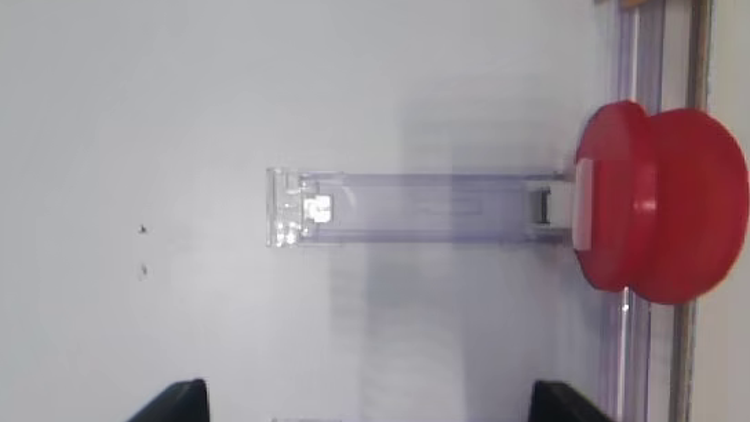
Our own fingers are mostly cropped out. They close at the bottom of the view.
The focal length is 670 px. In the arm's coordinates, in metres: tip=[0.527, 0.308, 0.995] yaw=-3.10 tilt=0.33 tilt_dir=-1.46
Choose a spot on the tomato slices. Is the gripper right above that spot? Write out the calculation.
Tomato slices: at (661, 203)
Where the gripper would land: (373, 287)
Gap right in the image ≈ 0.110 m
Gap up in the image ≈ 0.039 m
Image right, in the arm's axes = (cos(yaw), sin(yaw)) = (cos(-3.10), sin(-3.10)) = (-0.999, -0.042)
Image up, in the arm's axes = (-sin(yaw), cos(yaw)) = (0.042, -0.999)
Move = gap right · image right + gap up · image up = 0.110 · (-0.999, -0.042) + 0.039 · (0.042, -0.999) = (-0.108, -0.044) m
Target = tip + move = (0.527, 0.308) + (-0.108, -0.044) = (0.419, 0.264) m
Distance to move = √((-0.108)² + (-0.044)²) = 0.117 m
Lined up (within 0.02 m)? 0.117 ≥ 0.02, so no
